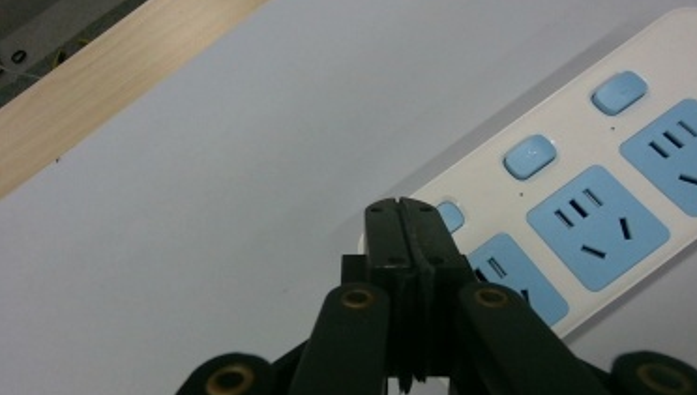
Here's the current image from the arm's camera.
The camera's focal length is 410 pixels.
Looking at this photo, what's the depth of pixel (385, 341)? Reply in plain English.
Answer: Pixel (385, 341) appears at a camera distance of 6.1 cm.
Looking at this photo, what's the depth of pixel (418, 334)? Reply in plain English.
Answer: Pixel (418, 334) appears at a camera distance of 8.1 cm.
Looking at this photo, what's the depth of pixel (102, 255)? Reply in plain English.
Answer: Pixel (102, 255) appears at a camera distance of 21.9 cm.
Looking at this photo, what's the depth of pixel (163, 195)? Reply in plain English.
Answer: Pixel (163, 195) appears at a camera distance of 22.2 cm.
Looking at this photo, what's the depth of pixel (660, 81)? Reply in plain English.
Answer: Pixel (660, 81) appears at a camera distance of 14.8 cm.
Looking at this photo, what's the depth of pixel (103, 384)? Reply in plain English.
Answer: Pixel (103, 384) appears at a camera distance of 19.4 cm.
